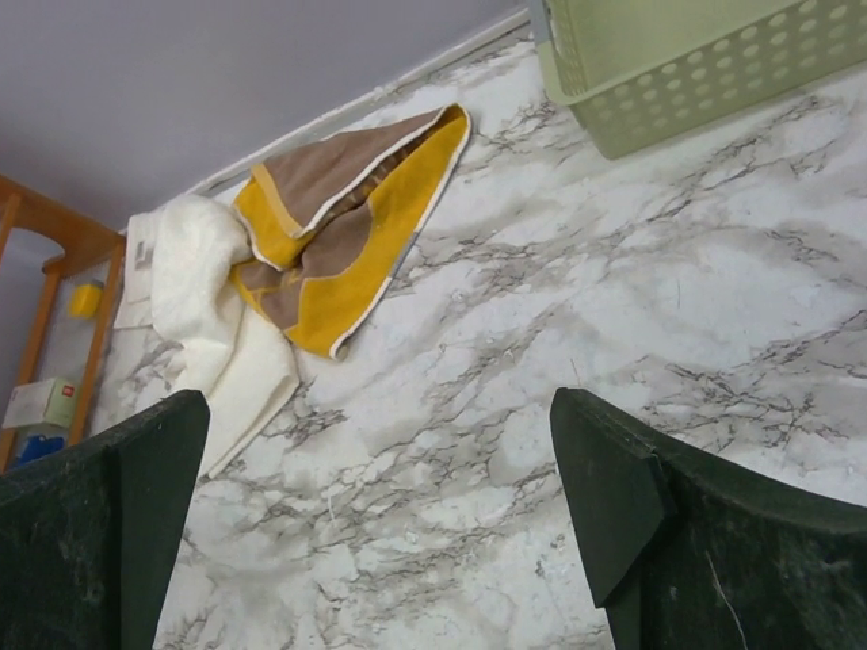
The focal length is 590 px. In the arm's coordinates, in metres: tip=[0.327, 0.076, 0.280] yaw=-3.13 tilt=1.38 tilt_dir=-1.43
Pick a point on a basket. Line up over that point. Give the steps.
Basket: at (654, 64)
Spot straight below the gripper: (639, 525)
Offset right in the picture: about 0.078 m
Offset up in the picture: about 0.251 m
Picture right, in the arm's axes = (cos(yaw), sin(yaw)) = (cos(-3.13), sin(-3.13)) = (-1.000, -0.012)
Picture up, in the arm's axes = (-sin(yaw), cos(yaw)) = (0.012, -1.000)
Move = offset right * picture right + offset up * picture up = 0.078 * (-1.000, -0.012) + 0.251 * (0.012, -1.000) = (-0.075, -0.252) m
Target = tip + move = (0.327, 0.076) + (-0.075, -0.252) = (0.252, -0.176) m
Distance to move = sqrt((-0.075)^2 + (-0.252)^2) = 0.263 m
Lined up to begin with (within 0.02 m)? 0.263 >= 0.02, so no
